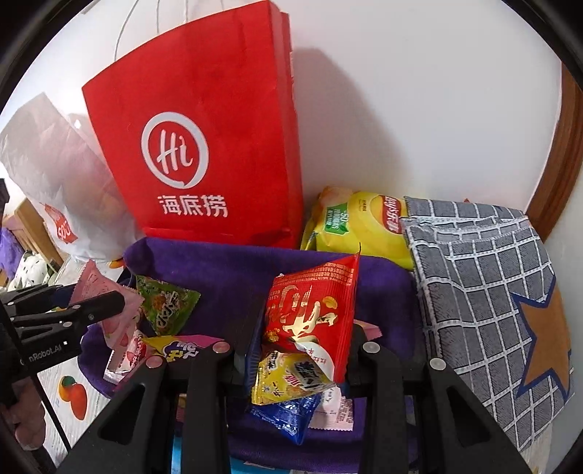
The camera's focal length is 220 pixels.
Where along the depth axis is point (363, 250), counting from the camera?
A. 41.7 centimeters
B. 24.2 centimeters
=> B. 24.2 centimeters
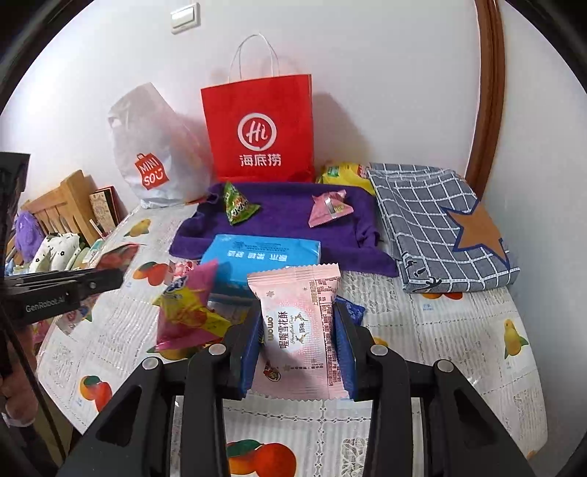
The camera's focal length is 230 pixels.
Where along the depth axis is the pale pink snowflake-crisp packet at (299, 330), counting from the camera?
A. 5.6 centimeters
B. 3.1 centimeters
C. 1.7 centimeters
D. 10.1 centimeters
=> D. 10.1 centimeters
